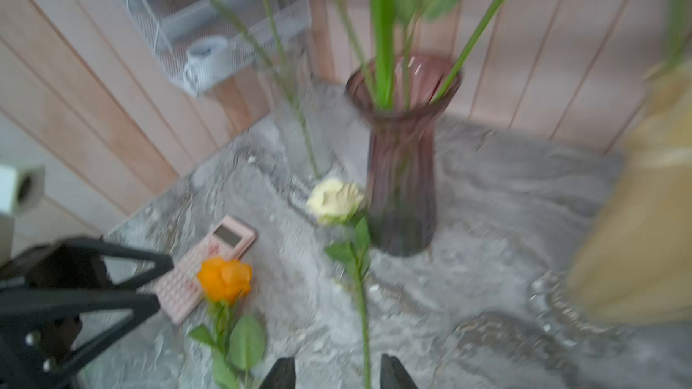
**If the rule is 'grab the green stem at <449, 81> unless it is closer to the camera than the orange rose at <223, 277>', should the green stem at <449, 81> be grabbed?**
No.

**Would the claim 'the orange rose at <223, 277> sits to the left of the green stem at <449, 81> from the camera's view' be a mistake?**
No.

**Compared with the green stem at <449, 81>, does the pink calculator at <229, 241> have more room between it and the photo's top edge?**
Yes.

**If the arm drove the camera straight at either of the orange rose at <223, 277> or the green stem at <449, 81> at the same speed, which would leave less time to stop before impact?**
The green stem.

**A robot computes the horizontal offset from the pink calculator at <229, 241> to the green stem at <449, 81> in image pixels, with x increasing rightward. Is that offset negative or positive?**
Positive.

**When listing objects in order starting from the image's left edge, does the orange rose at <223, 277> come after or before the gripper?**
Before.

